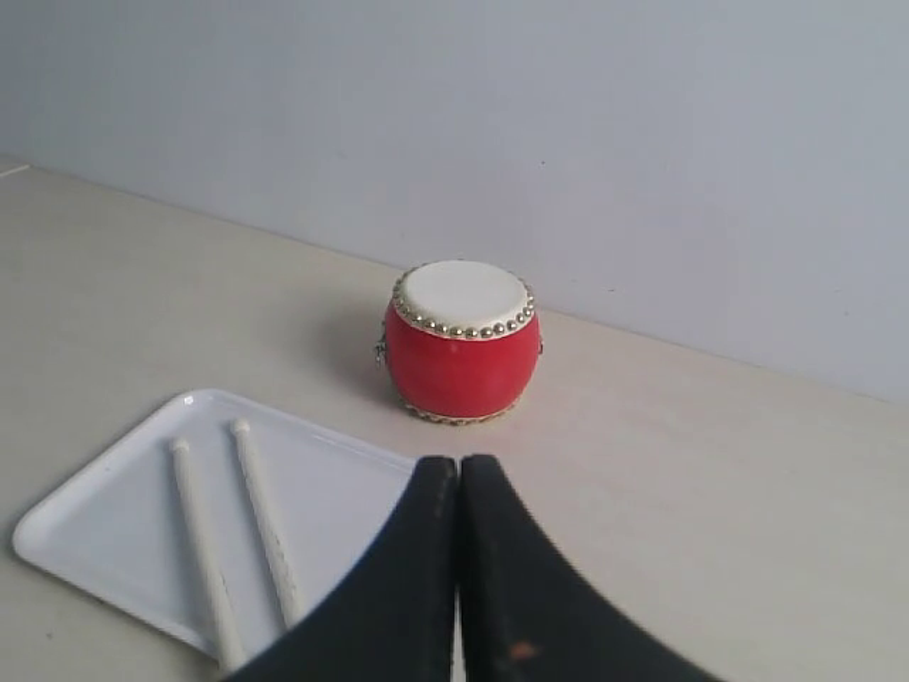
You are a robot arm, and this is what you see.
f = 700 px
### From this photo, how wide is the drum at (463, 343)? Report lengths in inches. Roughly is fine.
Roughly 5 inches

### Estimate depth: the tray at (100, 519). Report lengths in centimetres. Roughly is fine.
Roughly 49 centimetres

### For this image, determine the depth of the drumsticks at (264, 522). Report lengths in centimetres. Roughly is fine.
Roughly 49 centimetres

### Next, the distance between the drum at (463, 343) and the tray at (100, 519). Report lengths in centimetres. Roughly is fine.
Roughly 28 centimetres

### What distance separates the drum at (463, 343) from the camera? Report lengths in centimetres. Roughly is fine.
Roughly 53 centimetres

